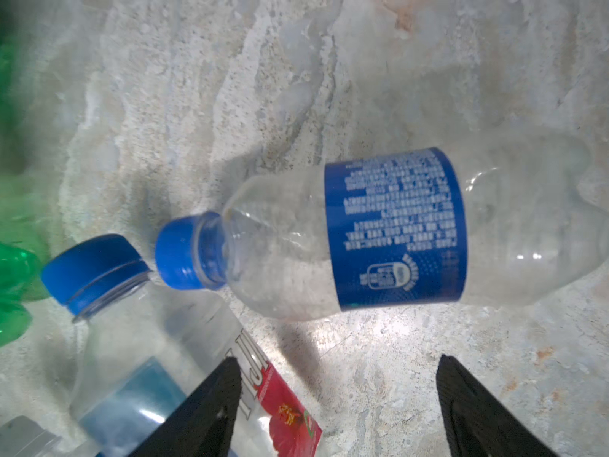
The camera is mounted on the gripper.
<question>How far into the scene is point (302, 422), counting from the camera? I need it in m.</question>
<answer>About 0.136 m.</answer>
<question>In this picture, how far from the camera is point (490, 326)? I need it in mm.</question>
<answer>About 132 mm.</answer>
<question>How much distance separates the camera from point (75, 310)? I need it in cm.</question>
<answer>About 11.9 cm.</answer>
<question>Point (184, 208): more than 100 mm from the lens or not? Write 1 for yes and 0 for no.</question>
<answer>1</answer>
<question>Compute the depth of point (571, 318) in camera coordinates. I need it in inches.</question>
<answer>About 4.9 in.</answer>
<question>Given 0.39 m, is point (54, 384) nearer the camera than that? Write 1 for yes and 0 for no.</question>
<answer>1</answer>
